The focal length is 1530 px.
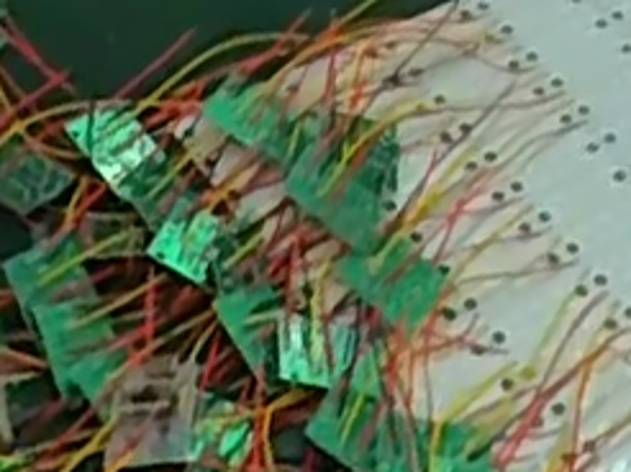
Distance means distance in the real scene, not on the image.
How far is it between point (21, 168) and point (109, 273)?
5.4 cm

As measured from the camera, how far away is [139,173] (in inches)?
20.53

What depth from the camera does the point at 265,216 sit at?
0.53 metres

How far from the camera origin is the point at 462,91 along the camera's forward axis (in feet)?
1.90

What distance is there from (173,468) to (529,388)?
4.90 inches

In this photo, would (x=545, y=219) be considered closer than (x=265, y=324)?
No

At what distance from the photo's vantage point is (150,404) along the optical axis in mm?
461

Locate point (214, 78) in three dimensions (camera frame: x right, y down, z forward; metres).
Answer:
(-0.038, -0.058, 0.566)

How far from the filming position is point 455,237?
21.31 inches

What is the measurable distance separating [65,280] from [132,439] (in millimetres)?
63

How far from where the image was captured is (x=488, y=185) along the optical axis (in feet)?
1.83

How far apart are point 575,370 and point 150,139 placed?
16.8 centimetres

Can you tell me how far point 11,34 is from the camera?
56.7 cm

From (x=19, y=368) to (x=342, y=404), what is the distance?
0.10 m

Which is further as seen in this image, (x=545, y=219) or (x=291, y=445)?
(x=545, y=219)

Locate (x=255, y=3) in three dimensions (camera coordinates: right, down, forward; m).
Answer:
(-0.025, -0.097, 0.636)

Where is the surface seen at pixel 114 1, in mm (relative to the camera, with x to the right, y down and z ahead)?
(-83, -97, 629)

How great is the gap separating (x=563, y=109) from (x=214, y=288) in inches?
6.63

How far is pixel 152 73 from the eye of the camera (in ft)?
1.82

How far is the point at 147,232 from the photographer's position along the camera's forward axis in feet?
1.70
